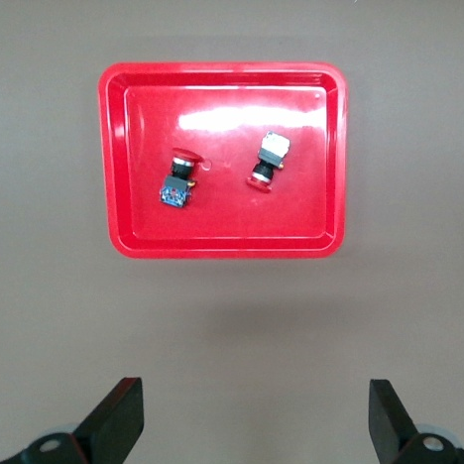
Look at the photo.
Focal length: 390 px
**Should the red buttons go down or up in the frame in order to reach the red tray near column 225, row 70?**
up

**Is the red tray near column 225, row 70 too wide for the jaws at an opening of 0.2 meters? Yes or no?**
yes

